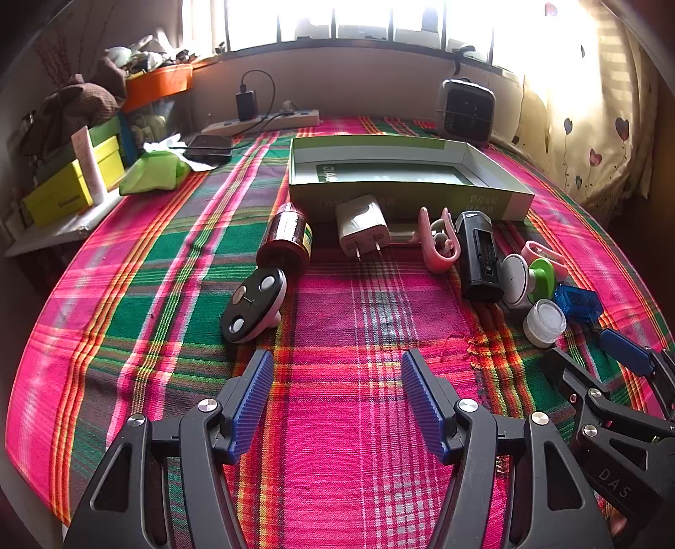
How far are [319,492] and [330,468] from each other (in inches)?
0.47

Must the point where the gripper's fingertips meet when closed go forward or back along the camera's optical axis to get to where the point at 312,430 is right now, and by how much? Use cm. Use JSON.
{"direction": "back", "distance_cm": 2.9}

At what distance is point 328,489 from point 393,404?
0.159ft

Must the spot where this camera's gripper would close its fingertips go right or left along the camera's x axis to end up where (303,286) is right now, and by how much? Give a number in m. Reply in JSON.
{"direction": "left", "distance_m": 0.020}

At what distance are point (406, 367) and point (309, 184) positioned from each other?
0.451ft

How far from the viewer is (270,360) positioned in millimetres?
110

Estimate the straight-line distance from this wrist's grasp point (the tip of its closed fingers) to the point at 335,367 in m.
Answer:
0.009

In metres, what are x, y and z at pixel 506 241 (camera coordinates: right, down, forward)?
(0.154, -0.041, 0.196)

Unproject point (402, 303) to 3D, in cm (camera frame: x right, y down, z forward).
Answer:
(3.9, 1.0, 15.0)

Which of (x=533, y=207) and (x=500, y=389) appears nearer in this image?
(x=500, y=389)

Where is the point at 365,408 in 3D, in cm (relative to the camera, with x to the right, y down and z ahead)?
(1.3, 5.5, 10.9)

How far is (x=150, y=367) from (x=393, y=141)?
337mm

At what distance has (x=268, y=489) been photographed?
0.081m

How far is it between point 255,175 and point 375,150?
0.151 metres

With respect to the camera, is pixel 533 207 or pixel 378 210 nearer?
pixel 378 210

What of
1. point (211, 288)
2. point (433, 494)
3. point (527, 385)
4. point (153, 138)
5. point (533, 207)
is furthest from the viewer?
point (153, 138)

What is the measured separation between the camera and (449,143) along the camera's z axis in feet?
0.955

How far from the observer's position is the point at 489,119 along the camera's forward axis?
359 mm

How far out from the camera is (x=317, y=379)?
0.389ft

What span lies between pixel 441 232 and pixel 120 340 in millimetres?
234

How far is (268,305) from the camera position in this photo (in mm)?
119

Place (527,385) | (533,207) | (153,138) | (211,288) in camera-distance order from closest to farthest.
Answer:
1. (527,385)
2. (211,288)
3. (533,207)
4. (153,138)

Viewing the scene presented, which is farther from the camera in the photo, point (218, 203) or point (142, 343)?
point (218, 203)

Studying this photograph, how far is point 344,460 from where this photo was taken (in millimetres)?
92

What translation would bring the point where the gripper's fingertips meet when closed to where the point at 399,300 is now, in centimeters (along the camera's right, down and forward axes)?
(3.7, -2.7, 2.1)

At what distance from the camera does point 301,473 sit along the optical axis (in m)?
0.088

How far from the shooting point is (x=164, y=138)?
1.489ft
